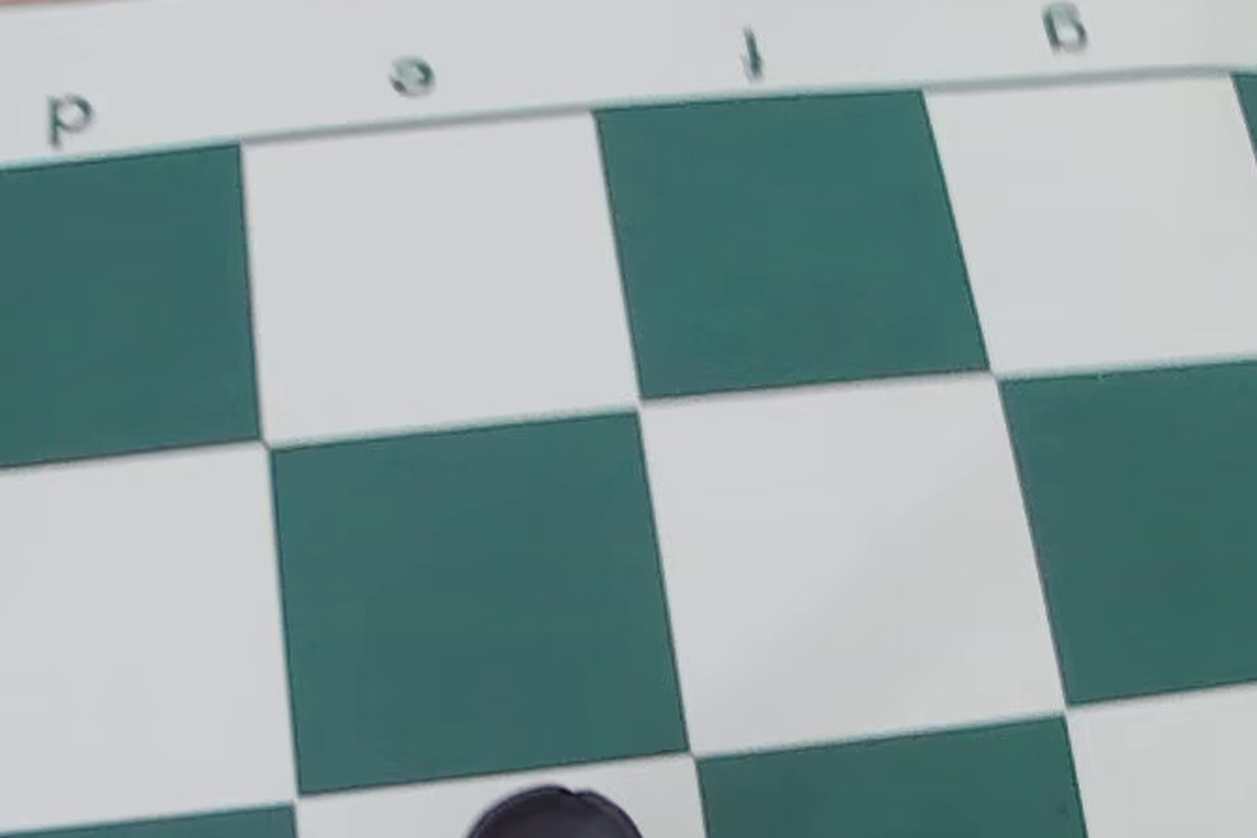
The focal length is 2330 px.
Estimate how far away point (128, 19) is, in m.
0.247
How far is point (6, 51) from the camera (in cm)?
24.5
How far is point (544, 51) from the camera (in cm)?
24.7
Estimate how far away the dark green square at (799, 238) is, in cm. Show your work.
Real size ≈ 3.6 cm
Edges: (619, 254), (955, 225)
Apparent size = √((955 - 619)² + (254 - 225)²) = 337 px
Depth = focal length × real size / apparent size = 2330 × 3.6 / 337 = 24.9 cm
